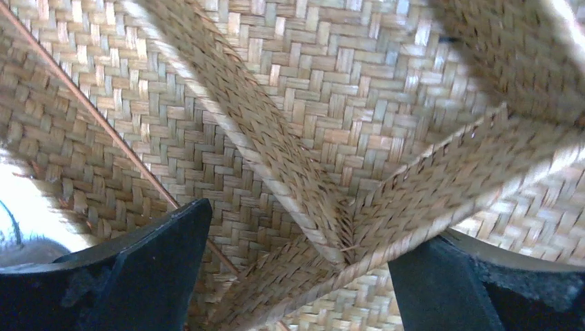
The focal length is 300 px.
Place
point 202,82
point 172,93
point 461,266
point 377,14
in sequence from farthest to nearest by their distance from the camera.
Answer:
point 172,93 → point 377,14 → point 202,82 → point 461,266

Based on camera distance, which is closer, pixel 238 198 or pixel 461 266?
pixel 461 266

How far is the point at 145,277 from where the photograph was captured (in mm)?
87

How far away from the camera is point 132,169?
17.8 centimetres

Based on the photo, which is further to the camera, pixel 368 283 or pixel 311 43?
pixel 368 283

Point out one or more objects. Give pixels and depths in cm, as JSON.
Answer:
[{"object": "divider", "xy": [272, 148], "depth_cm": 11.7}]

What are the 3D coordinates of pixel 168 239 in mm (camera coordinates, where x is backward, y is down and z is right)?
(-102, 24, -44)

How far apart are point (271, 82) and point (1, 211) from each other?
223 millimetres

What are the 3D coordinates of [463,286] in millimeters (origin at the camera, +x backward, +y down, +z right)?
(-75, 30, 43)

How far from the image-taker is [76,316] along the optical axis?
6.1cm

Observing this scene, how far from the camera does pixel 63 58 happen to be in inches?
6.63

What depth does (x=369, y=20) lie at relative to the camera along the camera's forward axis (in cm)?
13.3

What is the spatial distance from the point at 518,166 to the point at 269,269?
11.9 cm

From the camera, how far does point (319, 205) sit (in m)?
0.121

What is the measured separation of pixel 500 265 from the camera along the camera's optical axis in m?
0.067

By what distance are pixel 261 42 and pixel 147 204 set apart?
0.383ft

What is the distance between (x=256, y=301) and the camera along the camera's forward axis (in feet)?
0.449

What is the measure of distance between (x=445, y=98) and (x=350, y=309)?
0.127 metres
